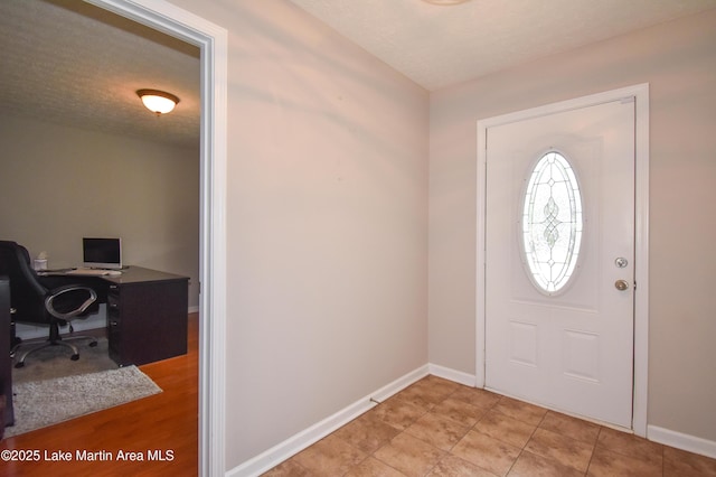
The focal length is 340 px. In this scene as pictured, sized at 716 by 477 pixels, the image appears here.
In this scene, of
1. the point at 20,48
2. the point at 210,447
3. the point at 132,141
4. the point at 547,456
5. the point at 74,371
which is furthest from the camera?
the point at 132,141

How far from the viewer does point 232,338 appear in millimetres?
1714

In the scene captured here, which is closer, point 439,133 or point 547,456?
point 547,456

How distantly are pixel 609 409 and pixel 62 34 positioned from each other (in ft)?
15.0

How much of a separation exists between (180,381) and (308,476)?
5.87 feet

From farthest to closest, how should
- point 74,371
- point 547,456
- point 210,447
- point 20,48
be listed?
1. point 74,371
2. point 20,48
3. point 547,456
4. point 210,447

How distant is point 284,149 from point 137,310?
8.50 ft

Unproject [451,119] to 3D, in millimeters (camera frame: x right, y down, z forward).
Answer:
(849, -1083, 3057)

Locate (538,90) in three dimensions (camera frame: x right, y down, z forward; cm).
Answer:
(139, -114, 259)

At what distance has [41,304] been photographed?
3.36 metres

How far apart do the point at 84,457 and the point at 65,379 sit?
144 centimetres

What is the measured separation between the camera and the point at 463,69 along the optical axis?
2.74 m

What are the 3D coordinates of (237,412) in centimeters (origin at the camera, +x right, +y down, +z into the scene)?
(-62, 90, 173)

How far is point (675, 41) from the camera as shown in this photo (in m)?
2.10

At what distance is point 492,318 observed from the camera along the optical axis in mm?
2805

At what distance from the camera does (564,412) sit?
8.02 feet

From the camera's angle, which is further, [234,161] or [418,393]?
[418,393]

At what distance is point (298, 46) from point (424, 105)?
4.91ft

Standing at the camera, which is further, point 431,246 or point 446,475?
point 431,246

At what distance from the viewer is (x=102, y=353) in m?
3.70

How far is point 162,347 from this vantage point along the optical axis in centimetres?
352

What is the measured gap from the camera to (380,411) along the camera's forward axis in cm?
247

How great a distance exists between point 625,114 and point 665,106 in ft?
0.64
